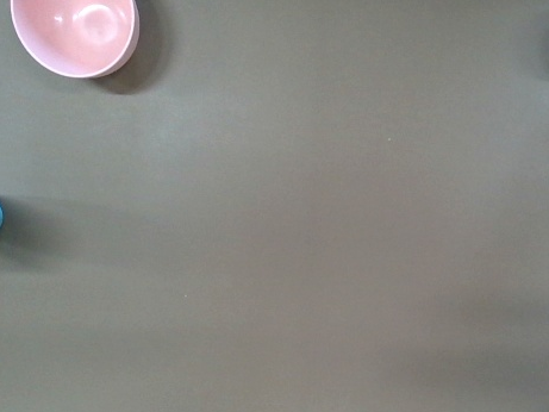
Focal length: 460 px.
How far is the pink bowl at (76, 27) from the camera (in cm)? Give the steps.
Actual size ≈ 13.6 cm
Edge pixels: (16, 29), (138, 29)
Apparent size = 138 - 16 = 122 px
Distance from the camera = focal length × actual size / apparent size = 460 × 13.6 / 122 = 51.3 cm
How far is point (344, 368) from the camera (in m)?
0.64
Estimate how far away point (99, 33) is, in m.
0.54
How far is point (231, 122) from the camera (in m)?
0.57
